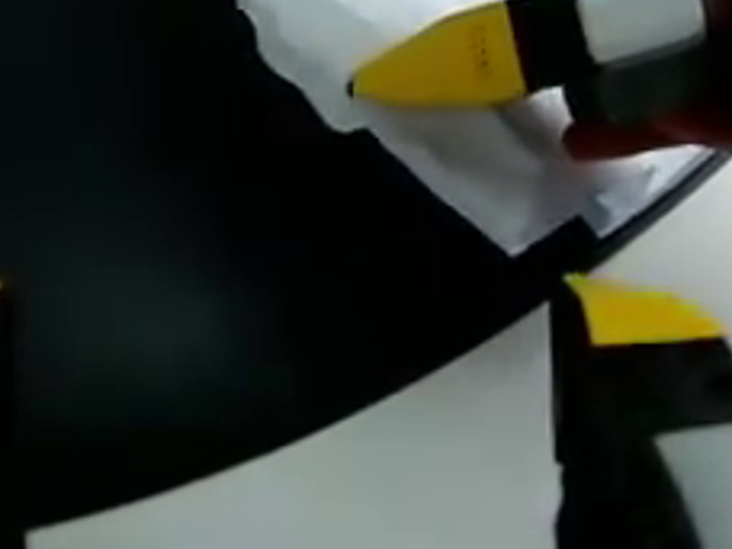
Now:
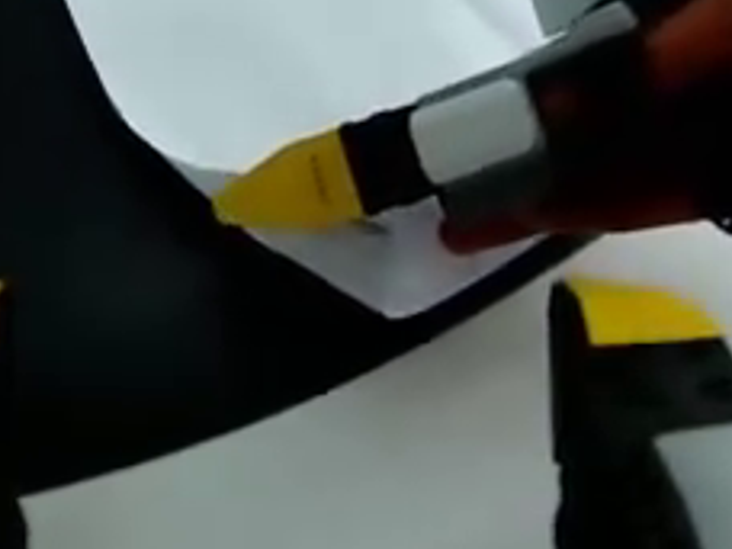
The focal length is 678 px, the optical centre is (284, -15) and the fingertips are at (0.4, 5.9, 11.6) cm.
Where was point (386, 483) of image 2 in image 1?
[404, 504]
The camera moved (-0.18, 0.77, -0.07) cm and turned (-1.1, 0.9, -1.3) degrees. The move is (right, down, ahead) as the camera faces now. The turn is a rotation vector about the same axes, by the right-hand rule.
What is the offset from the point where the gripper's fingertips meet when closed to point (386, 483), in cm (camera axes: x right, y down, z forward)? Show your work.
In image 1: (404, 504)
Lens distortion: too large to triangulate
Depth by eye ≈ 15.9 cm
Right of the camera ≈ 3.0 cm
Down from the camera ≈ 14.7 cm
Offset = (right, down, depth) - fingertips = (3.0, 14.7, 15.9) - (0.4, 5.9, 11.6) = (2.6, 8.8, 4.3) cm
If I closed now, would that point be between the fingertips? no
